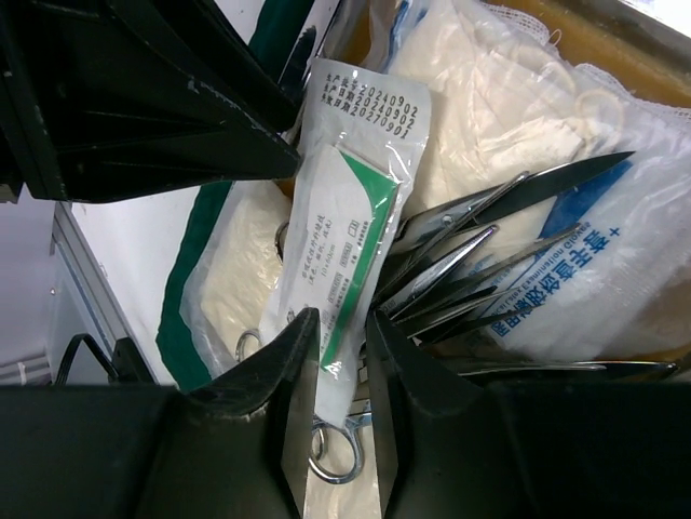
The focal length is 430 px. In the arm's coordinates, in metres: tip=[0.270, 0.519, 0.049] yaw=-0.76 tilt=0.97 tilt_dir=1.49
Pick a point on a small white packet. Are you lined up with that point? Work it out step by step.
Small white packet: at (365, 124)
Where the gripper would land, going straight down: (341, 309)
Offset right in the image ≈ 0.007 m
Offset up in the image ≈ 0.064 m
Image right, in the arm's axes = (cos(yaw), sin(yaw)) = (cos(-0.76), sin(-0.76)) = (0.725, -0.689)
Image up, in the arm's axes = (-sin(yaw), cos(yaw)) = (0.689, 0.725)
Move = offset right * image right + offset up * image up = 0.007 * (0.725, -0.689) + 0.064 * (0.689, 0.725) = (0.049, 0.042) m
Goal = tip + move = (0.270, 0.519) + (0.049, 0.042) = (0.319, 0.561) m
Length of the move = sqrt(0.049^2 + 0.042^2) = 0.065 m
Lined up (within 0.02 m)? 0.065 >= 0.02, so no
